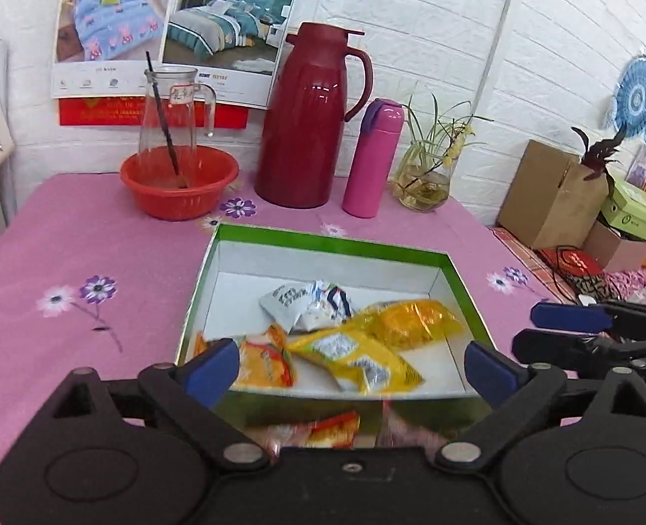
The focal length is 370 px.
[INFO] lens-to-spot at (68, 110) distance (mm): 503
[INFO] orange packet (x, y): (264, 362)
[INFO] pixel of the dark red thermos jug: (309, 116)
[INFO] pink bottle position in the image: (373, 159)
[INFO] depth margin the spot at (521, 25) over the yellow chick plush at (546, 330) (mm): not visible
